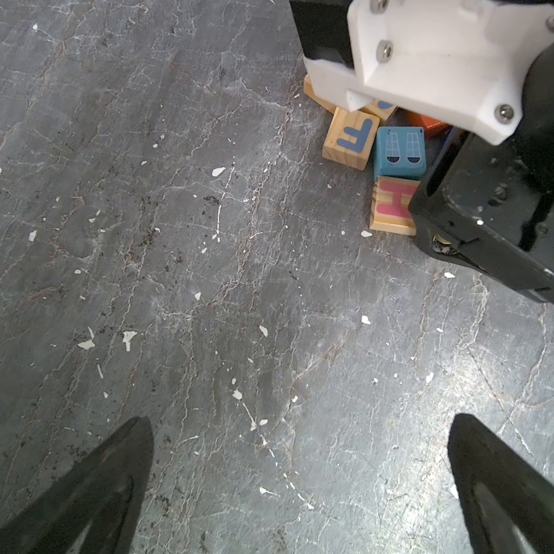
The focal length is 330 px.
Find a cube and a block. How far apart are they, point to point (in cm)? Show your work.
Cube: at (400, 161), depth ≈ 20.1 cm
Block: at (394, 191), depth ≈ 20.1 cm
Difference in the image plane ≈ 1.8 cm
Depth difference = 20.1 - 20.1 = 0.0 cm
Straight-line distance = √(difference in the image plane² + depth difference²) = √(1.8² + 0.0²) = 1.8 cm
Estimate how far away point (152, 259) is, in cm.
20.5
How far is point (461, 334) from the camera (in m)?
0.198
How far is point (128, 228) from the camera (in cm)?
20.9
